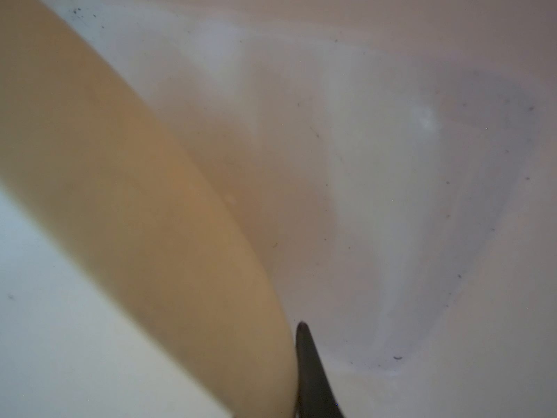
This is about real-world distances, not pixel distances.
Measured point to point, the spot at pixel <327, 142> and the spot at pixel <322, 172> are 0.015 m apart.
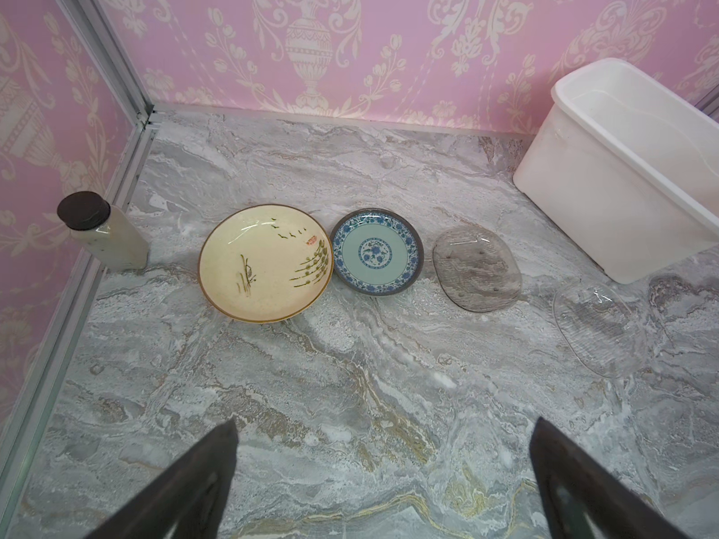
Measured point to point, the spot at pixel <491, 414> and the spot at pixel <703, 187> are 0.537 m apart.
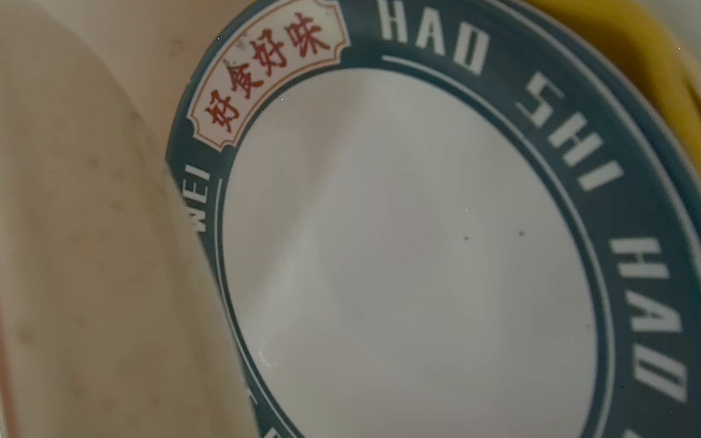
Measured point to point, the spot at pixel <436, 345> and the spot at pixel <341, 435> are 0.057 m apart.
